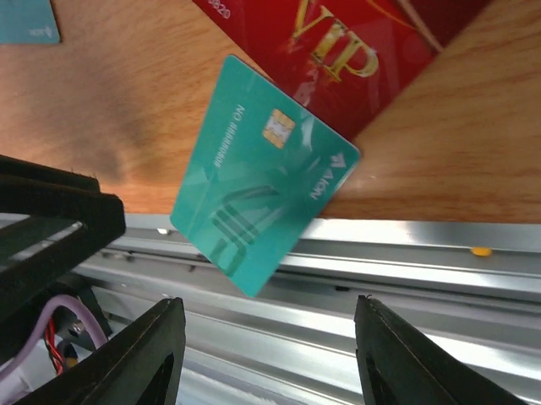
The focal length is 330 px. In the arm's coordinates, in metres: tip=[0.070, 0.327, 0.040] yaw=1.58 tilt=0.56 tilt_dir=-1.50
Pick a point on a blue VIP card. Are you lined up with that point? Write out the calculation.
Blue VIP card: pixel (27, 20)
Where the gripper would land: (329, 245)
Gap right in the picture ~ -0.151 m
Gap up in the picture ~ 0.077 m
Picture right, in the arm's axes = (cos(yaw), sin(yaw)) = (cos(1.58), sin(1.58)) = (-0.009, 1.000)
Picture up, in the arm's axes = (-sin(yaw), cos(yaw)) = (-1.000, -0.009)
Move = gap right * picture right + gap up * picture up = -0.151 * (-0.009, 1.000) + 0.077 * (-1.000, -0.009) = (-0.076, -0.152) m
Target = tip + move = (0.070, 0.327) + (-0.076, -0.152) = (-0.006, 0.175) m
Length of the move = sqrt((-0.076)**2 + (-0.152)**2) = 0.170 m
Lined up (within 0.02 m)? 0.170 >= 0.02, so no
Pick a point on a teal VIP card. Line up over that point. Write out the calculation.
Teal VIP card: pixel (267, 166)
Where the gripper would land: (329, 245)
Gap right in the picture ~ -0.022 m
Gap up in the picture ~ 0.031 m
Picture right, in the arm's axes = (cos(yaw), sin(yaw)) = (cos(1.58), sin(1.58)) = (-0.009, 1.000)
Picture up, in the arm's axes = (-sin(yaw), cos(yaw)) = (-1.000, -0.009)
Move = gap right * picture right + gap up * picture up = -0.022 * (-0.009, 1.000) + 0.031 * (-1.000, -0.009) = (-0.031, -0.022) m
Target = tip + move = (0.070, 0.327) + (-0.031, -0.022) = (0.039, 0.305) m
Length of the move = sqrt((-0.031)**2 + (-0.022)**2) = 0.038 m
Lined up before the move (within 0.02 m)? 0.038 >= 0.02, so no
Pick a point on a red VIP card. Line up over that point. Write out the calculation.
Red VIP card: pixel (342, 56)
Where the gripper would land: (329, 245)
Gap right in the picture ~ 0.002 m
Gap up in the picture ~ 0.067 m
Picture right, in the arm's axes = (cos(yaw), sin(yaw)) = (cos(1.58), sin(1.58)) = (-0.009, 1.000)
Picture up, in the arm's axes = (-sin(yaw), cos(yaw)) = (-1.000, -0.009)
Move = gap right * picture right + gap up * picture up = 0.002 * (-0.009, 1.000) + 0.067 * (-1.000, -0.009) = (-0.067, 0.001) m
Target = tip + move = (0.070, 0.327) + (-0.067, 0.001) = (0.003, 0.328) m
Length of the move = sqrt((-0.067)**2 + 0.001**2) = 0.067 m
Lined up before the move (within 0.02 m)? 0.067 >= 0.02, so no
